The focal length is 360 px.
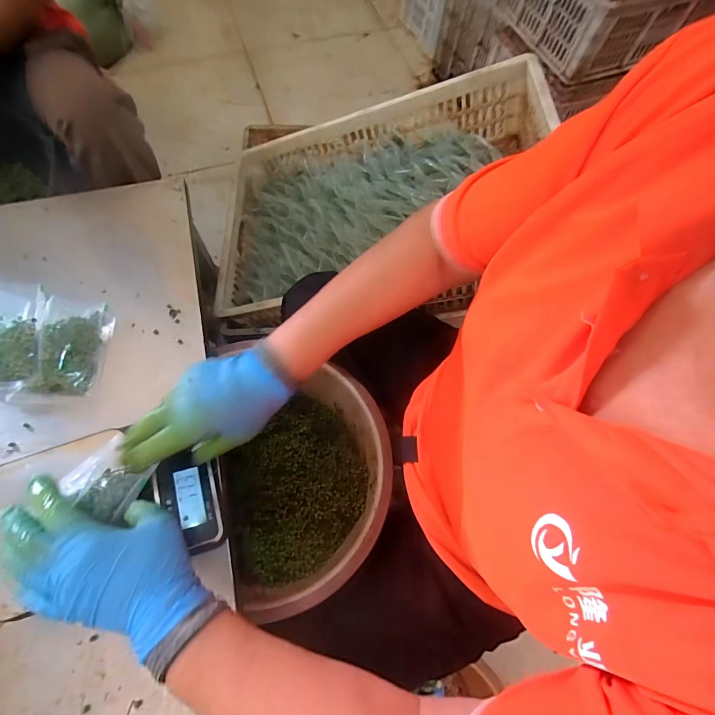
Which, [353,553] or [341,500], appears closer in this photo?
[353,553]

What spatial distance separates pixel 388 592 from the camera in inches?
17.31

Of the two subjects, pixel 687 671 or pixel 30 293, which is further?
pixel 30 293

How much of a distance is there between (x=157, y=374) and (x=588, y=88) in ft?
4.081

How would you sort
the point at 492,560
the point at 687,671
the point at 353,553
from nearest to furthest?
the point at 687,671 → the point at 492,560 → the point at 353,553

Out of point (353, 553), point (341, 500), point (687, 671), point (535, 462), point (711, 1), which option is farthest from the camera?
point (711, 1)

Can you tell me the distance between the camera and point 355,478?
53.8 centimetres

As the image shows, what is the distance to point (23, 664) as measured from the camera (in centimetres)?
33.8

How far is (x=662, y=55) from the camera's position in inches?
7.80

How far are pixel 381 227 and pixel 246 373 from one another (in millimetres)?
482

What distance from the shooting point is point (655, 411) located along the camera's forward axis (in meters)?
0.170

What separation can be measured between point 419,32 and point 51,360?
2.081 metres

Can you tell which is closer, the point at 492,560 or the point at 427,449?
the point at 492,560

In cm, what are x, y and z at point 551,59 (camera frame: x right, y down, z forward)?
(51.6, -79.8, 99.1)

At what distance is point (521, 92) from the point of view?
29.60 inches

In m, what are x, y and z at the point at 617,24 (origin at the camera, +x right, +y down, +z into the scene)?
(0.603, -0.778, 0.869)

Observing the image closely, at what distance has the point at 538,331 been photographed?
0.238 m

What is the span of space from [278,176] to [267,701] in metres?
0.939

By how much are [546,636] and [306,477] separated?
0.368 metres

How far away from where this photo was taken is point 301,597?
1.447ft

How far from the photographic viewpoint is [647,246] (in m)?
0.156

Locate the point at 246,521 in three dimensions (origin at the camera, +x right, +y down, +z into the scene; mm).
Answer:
(-159, 234, 509)

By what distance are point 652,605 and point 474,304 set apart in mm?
237
